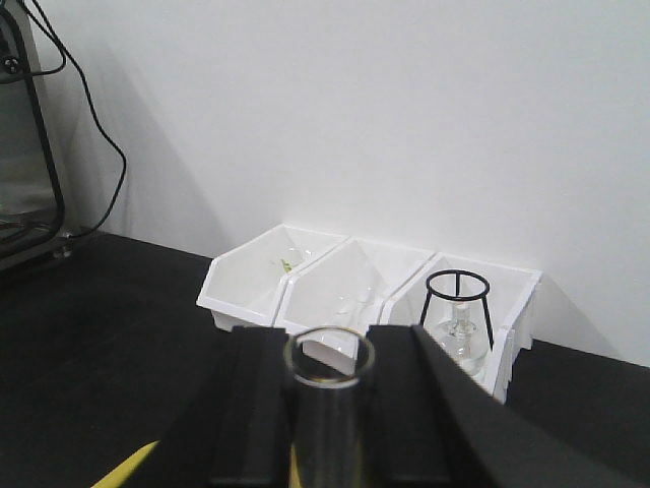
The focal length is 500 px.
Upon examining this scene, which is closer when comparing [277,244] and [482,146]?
[482,146]

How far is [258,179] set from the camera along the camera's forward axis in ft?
3.12

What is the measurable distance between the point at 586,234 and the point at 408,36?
14.13 inches

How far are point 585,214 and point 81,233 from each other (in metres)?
1.05

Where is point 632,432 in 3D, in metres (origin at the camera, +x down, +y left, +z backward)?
(0.229, -0.344, -0.566)

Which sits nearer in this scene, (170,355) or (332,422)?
(332,422)

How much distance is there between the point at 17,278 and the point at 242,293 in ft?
1.78

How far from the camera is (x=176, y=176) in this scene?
107.5cm

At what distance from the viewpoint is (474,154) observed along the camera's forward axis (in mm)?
708

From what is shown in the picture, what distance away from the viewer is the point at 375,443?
0.08 metres

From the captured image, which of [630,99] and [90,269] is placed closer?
[630,99]

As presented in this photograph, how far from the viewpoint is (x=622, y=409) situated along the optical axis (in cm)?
60.1

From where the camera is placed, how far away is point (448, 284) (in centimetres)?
69.1

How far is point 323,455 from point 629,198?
64.9 centimetres

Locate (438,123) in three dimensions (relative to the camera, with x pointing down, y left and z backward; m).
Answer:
(-0.151, -0.162, -0.723)

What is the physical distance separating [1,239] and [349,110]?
0.79 m

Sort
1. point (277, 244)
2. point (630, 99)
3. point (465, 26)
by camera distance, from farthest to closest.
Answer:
point (277, 244) > point (465, 26) > point (630, 99)

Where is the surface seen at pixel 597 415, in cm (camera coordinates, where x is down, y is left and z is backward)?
(22.0, -31.9, -59.4)

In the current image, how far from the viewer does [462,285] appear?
0.69 metres

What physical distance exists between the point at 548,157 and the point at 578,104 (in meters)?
0.07

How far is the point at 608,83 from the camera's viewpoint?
594mm

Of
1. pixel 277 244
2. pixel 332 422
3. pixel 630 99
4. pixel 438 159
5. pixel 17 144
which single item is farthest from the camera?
pixel 17 144

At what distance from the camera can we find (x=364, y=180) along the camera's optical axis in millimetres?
824
